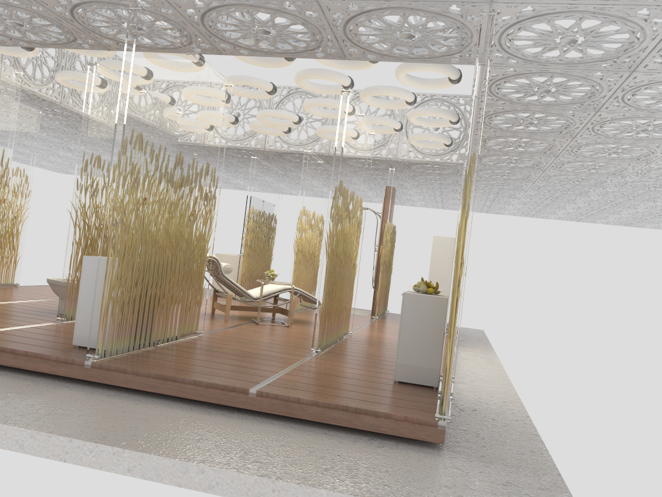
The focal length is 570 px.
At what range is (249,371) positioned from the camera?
439cm

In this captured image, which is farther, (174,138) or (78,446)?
(174,138)

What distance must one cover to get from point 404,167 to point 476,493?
8299mm

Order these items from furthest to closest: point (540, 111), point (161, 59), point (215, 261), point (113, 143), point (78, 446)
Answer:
1. point (215, 261)
2. point (540, 111)
3. point (161, 59)
4. point (113, 143)
5. point (78, 446)

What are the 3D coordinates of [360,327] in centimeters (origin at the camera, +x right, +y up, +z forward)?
(43, -114, 836)

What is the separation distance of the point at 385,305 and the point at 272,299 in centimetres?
231

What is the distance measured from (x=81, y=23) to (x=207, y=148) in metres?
1.56

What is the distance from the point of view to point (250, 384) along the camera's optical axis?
3989mm

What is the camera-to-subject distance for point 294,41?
5.46 metres

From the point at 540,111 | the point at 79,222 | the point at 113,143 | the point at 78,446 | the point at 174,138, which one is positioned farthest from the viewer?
the point at 540,111

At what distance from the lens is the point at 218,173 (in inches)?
229

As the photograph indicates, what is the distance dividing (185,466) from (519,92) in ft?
15.4

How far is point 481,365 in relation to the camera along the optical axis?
23.4 feet

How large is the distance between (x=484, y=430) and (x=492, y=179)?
7561mm

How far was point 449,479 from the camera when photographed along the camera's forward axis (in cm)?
305

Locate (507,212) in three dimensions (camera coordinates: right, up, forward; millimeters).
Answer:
(4937, 1002, 16007)

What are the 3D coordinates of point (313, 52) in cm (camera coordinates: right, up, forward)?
(-16, 180, 527)

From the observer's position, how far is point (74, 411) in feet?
11.3

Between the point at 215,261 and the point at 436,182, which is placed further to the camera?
the point at 436,182

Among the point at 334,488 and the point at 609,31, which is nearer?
the point at 334,488

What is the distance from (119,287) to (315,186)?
18.8 ft

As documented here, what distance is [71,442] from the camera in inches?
119

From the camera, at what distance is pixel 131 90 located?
164 inches
